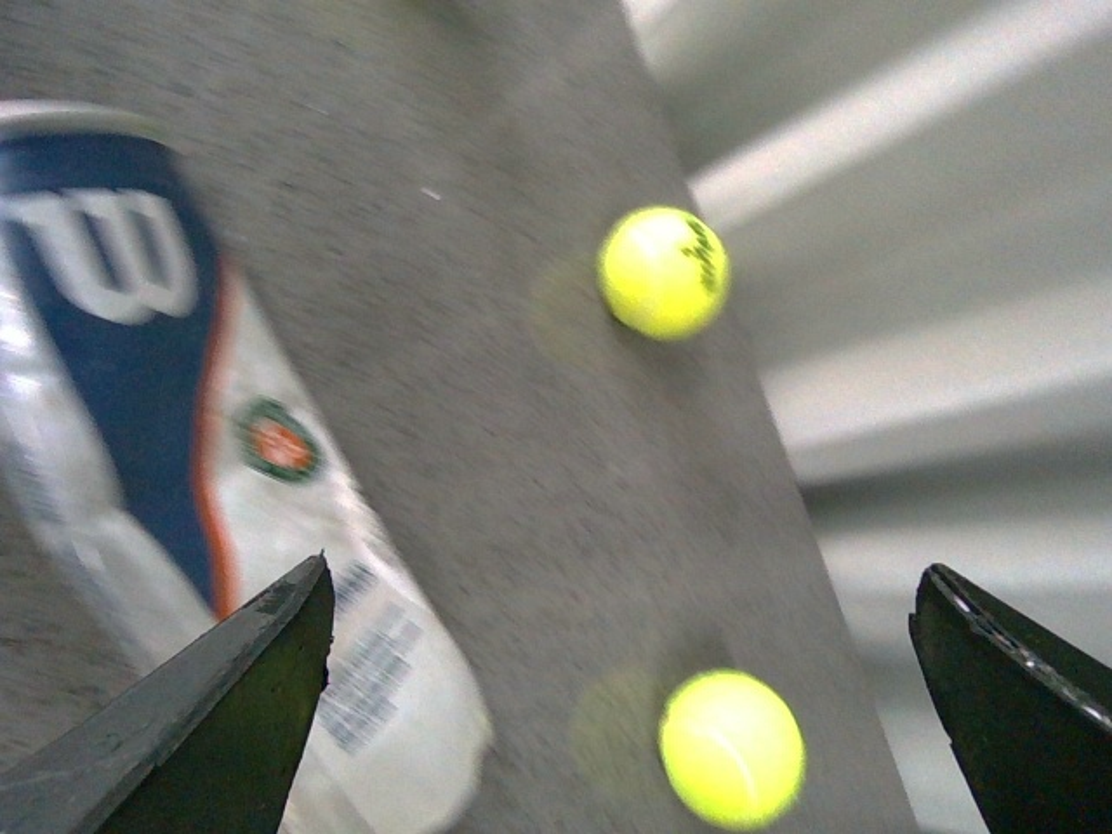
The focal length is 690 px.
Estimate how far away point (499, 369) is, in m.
0.333
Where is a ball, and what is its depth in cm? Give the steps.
Pixel: (732, 742)
Edge pixels: (670, 781), (794, 719)
Size in pixels = √((794 − 670)² + (781 − 719)²) = 139 px
Real size ≈ 6.6 cm
Depth = focal length × real size / size in pixels = 690 × 6.6 / 139 = 32.8 cm
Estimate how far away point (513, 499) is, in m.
0.321
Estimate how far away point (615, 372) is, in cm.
38.9
